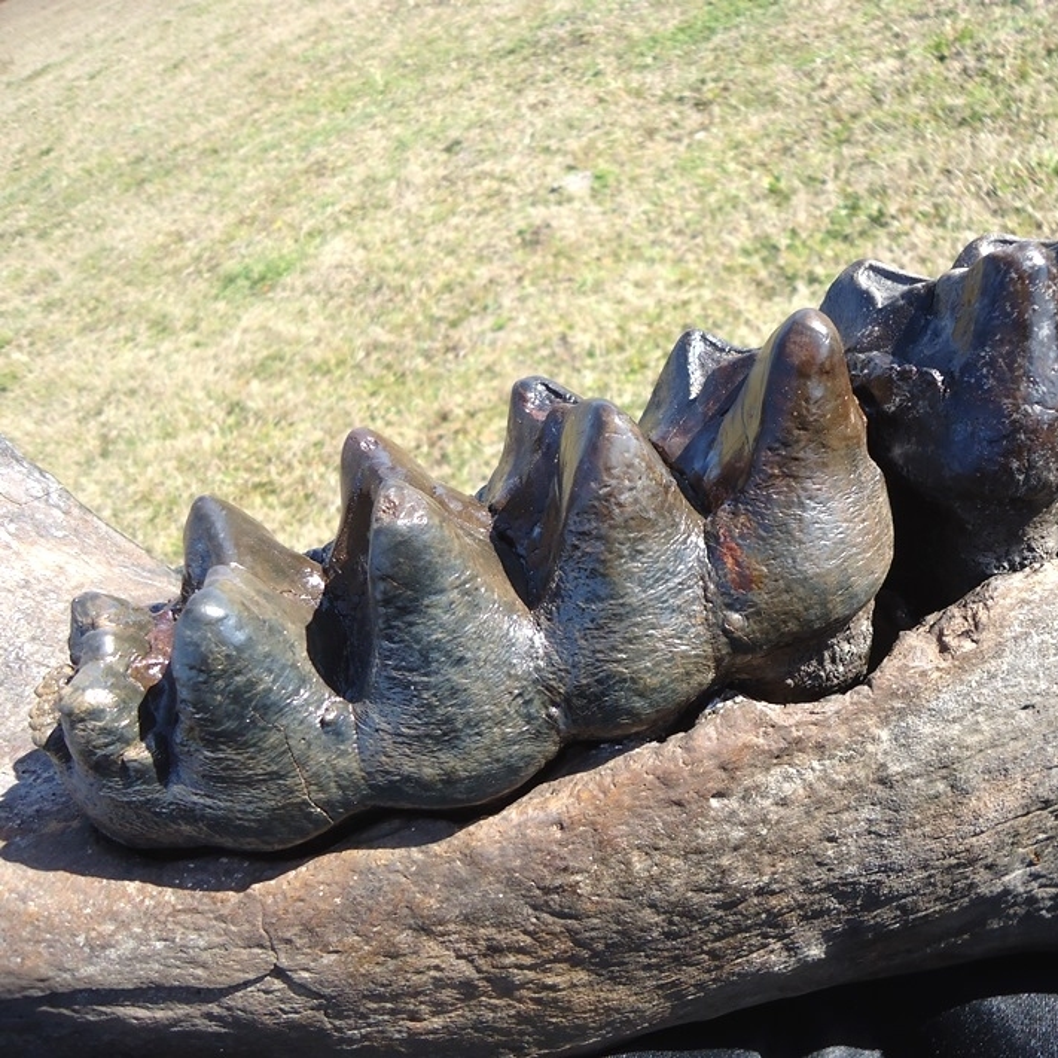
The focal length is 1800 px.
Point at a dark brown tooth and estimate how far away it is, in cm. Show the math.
Location: (1003, 417)
Edge pixels: (967, 590), (1033, 244)
Apparent size = √((1033 − 967)² + (590 − 244)²) = 352 px
Actual size ≈ 7.3 cm
Distance = focal length × actual size / apparent size = 1800 × 7.3 / 352 = 37.3 cm
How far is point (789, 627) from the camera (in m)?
0.38
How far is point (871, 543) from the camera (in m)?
0.38
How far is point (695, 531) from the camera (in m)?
0.37
